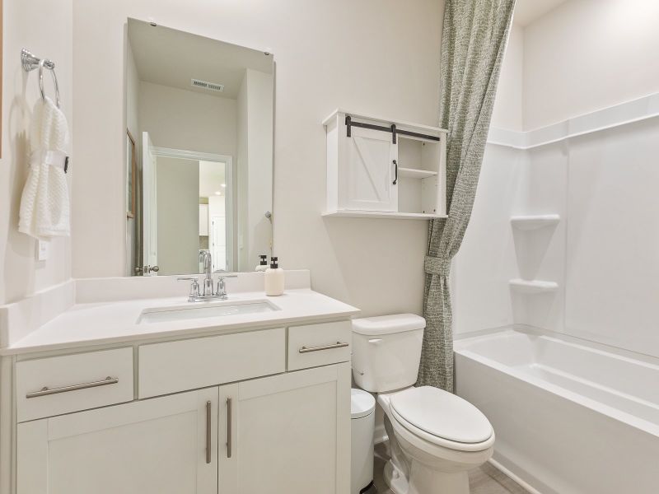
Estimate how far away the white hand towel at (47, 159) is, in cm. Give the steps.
Endpoints: (45, 96), (45, 239)
Physical size ≈ 39.9 cm
Size in the image = 239 - 96 = 143 px
Focal length ≈ 320 px
Depth = focal length × physical size / size in the image = 320 × 39.9 / 143 = 89.3 cm
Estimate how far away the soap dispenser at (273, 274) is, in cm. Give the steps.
Endpoints: (274, 256), (274, 296)
Physical size ≈ 18.5 cm
Size in the image = 296 - 256 = 40 px
Depth = focal length × physical size / size in the image = 320 × 18.5 / 40 = 148.0 cm
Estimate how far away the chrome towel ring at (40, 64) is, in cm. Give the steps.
Endpoints: (20, 50), (59, 102)
Physical size ≈ 18.3 cm
Size in the image = √((59 - 20)² + (102 - 50)²) = 65 px
Depth = focal length × physical size / size in the image = 320 × 18.3 / 65 = 90.1 cm
